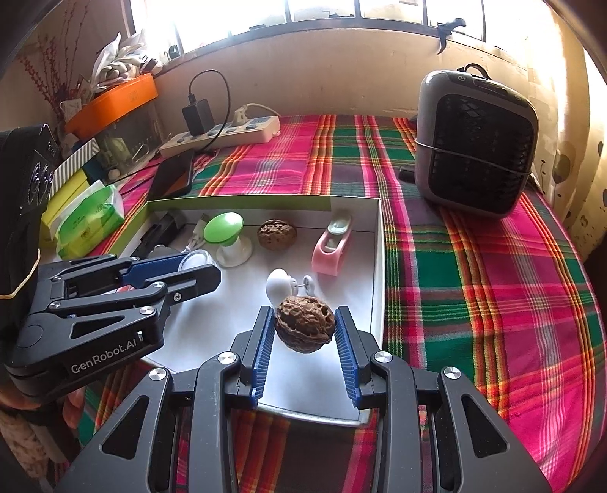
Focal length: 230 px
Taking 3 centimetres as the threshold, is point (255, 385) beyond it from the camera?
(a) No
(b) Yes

b

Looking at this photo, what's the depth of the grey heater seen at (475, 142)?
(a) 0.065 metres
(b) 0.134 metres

b

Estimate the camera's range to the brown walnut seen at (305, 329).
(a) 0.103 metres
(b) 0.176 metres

a

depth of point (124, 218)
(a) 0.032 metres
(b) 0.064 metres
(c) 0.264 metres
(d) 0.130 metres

c

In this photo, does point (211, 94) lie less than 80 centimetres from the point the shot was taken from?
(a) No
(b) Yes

b

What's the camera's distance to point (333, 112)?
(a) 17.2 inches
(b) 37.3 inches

a

